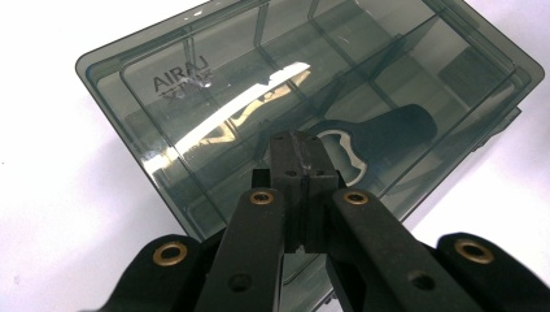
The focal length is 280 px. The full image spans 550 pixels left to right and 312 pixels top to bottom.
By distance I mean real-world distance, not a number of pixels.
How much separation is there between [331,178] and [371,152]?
0.310ft

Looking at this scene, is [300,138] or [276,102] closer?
[300,138]

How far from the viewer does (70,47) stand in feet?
0.549

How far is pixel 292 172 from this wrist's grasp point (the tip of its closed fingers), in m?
0.023

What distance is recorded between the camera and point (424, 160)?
0.575 ft

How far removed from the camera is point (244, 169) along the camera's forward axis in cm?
15.5

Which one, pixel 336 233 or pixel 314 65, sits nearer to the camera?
pixel 336 233

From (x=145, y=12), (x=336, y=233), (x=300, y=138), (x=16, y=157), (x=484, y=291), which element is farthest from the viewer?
(x=145, y=12)

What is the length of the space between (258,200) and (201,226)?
2.97 inches

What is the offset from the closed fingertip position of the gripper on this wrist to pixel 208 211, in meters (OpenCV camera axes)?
(-0.044, 0.026, 0.033)

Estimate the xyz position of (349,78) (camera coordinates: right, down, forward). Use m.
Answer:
(0.051, -0.053, 0.191)

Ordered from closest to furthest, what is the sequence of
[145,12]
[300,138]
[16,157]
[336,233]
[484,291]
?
[484,291] < [336,233] < [300,138] < [16,157] < [145,12]

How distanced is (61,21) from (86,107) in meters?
0.065

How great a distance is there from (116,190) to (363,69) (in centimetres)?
17.1

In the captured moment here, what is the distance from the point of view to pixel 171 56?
144 mm

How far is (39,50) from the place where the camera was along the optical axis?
164mm

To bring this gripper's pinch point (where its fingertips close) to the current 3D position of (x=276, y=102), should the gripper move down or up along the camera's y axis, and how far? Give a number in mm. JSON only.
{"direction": "up", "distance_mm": 35}

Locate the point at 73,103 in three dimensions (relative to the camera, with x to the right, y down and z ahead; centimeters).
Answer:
(-11.2, -2.9, 15.5)

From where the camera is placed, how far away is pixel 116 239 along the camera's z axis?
134mm

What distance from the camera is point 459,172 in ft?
0.589

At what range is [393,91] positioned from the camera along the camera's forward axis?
193mm

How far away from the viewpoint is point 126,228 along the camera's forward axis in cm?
13.7

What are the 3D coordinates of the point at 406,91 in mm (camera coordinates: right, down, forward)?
(91, -45, 195)

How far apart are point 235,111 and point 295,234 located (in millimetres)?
99

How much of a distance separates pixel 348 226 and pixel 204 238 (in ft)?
0.301

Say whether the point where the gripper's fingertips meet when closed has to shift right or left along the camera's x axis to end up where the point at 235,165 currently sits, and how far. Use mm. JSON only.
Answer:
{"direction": "left", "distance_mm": 32}

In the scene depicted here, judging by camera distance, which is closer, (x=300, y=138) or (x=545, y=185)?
(x=300, y=138)
